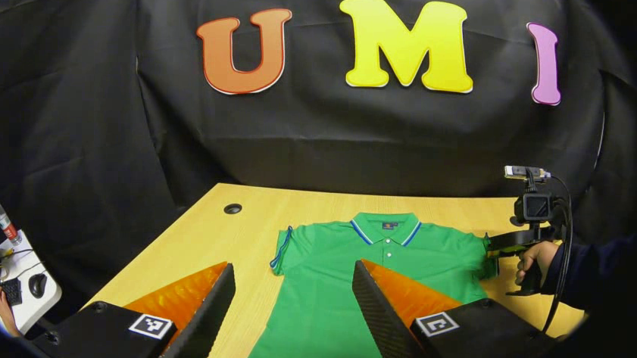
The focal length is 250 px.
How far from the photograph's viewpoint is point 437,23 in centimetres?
45.3

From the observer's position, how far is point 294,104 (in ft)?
2.100

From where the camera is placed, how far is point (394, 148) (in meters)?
0.637

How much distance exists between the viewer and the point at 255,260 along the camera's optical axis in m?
0.474

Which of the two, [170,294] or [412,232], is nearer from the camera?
[170,294]

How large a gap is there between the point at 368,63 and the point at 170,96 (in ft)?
2.022

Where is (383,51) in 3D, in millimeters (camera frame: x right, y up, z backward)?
(175, 369, -527)

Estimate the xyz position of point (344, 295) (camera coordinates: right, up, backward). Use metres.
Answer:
(0.050, -0.237, -0.387)

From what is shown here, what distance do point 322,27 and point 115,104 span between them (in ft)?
2.268

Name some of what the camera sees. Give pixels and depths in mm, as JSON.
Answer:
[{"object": "wooden table", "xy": [209, 248], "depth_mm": 500}]

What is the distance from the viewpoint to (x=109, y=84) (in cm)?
49.3

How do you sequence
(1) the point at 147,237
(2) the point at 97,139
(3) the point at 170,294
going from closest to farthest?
(3) the point at 170,294 < (2) the point at 97,139 < (1) the point at 147,237

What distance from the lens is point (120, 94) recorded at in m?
0.540

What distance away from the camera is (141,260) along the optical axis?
0.428 m

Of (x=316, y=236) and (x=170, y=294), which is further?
(x=316, y=236)

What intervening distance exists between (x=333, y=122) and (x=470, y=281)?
1.811ft

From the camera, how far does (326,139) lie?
66.5 centimetres

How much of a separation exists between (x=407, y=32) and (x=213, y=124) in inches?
25.71
